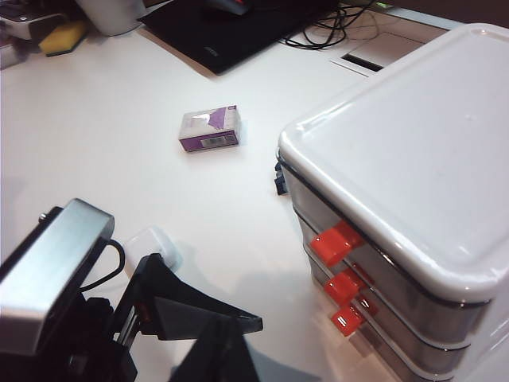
longest extent of the purple-and-white box	8 centimetres
